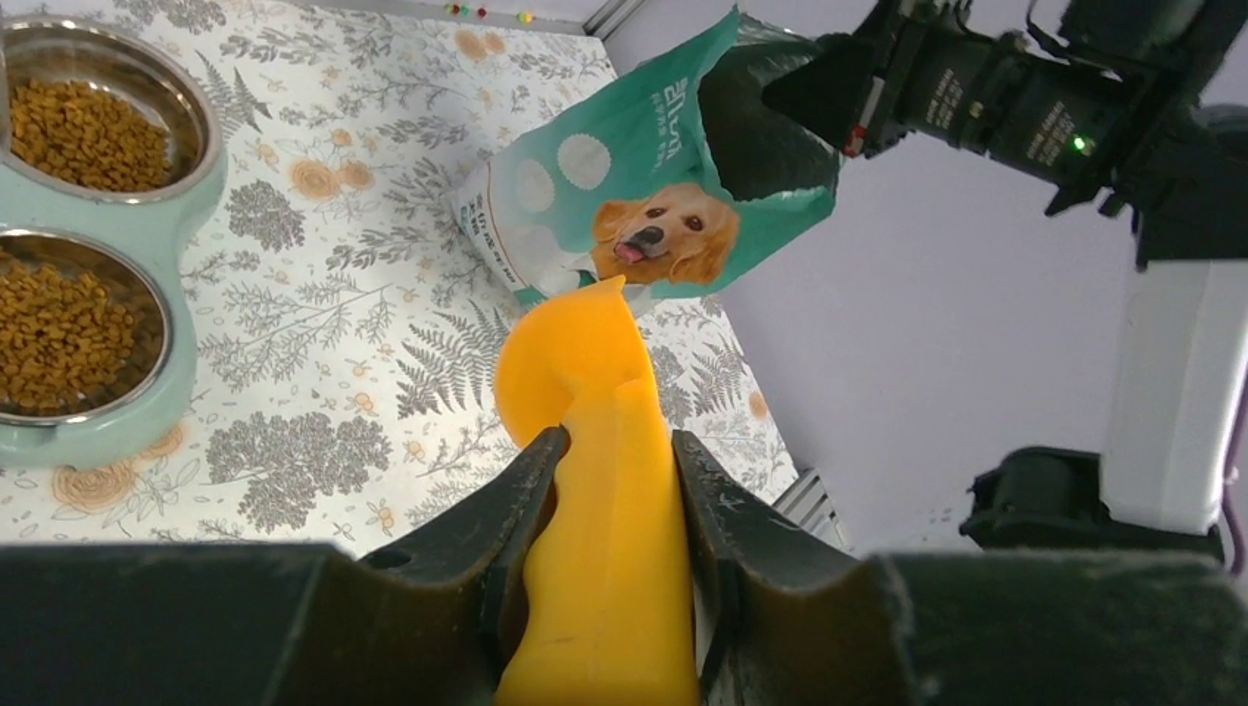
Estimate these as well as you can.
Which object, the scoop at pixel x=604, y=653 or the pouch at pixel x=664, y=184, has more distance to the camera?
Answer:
Of the scoop at pixel x=604, y=653 and the pouch at pixel x=664, y=184, the more distant from the viewpoint is the pouch.
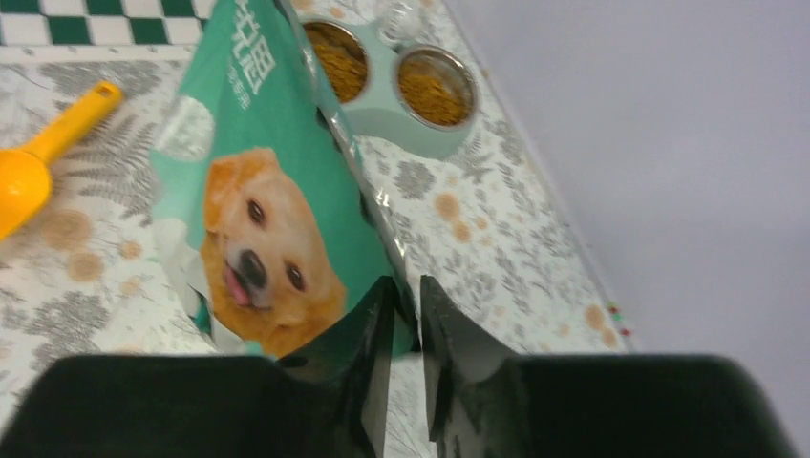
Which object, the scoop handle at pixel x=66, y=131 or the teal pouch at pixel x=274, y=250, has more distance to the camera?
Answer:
Of the scoop handle at pixel x=66, y=131 and the teal pouch at pixel x=274, y=250, the more distant from the viewpoint is the scoop handle.
